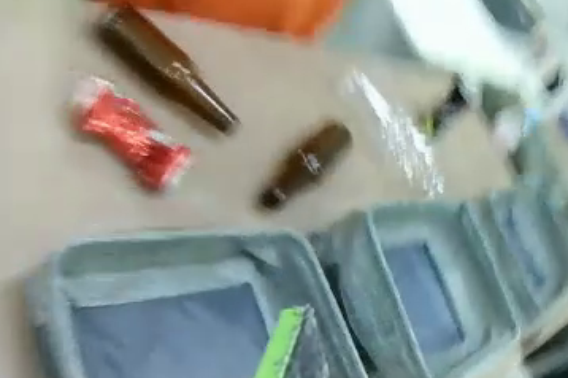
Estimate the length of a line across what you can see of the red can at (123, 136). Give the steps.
True size: about 5.1 cm
Edges: (111, 151), (144, 111)
Size in the image = sqrt((144 - 111)^2 + (151 - 111)^2) = 52 px
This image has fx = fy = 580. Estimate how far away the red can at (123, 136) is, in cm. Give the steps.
Depth = focal length * true size / size in the image = 580 * 5.1 / 52 = 56.9 cm
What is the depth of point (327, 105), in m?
0.880
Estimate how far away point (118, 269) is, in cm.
46.7
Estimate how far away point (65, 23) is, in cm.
58.2
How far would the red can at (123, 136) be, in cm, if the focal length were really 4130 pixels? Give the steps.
Depth = focal length * true size / size in the image = 4130 * 5.1 / 52 = 405.1 cm
